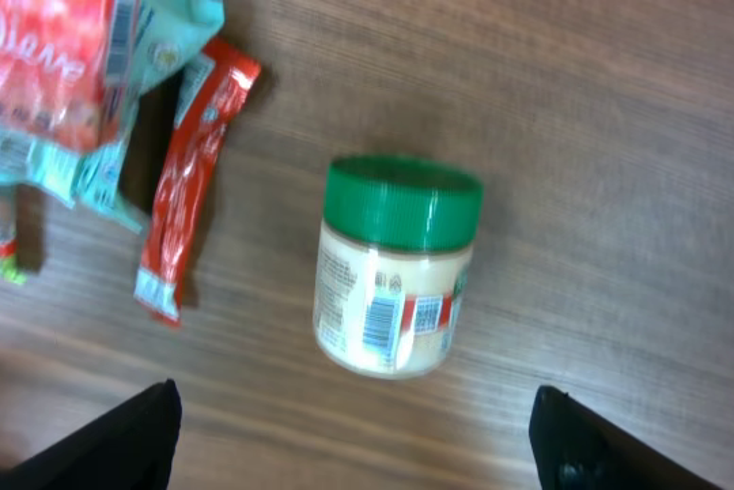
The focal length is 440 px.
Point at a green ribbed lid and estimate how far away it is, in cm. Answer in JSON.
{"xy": [403, 202], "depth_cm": 15.8}
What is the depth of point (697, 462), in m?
0.279
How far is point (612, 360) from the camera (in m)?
0.255
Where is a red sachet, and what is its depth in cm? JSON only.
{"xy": [220, 72], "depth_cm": 19.6}
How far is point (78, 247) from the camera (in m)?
0.246
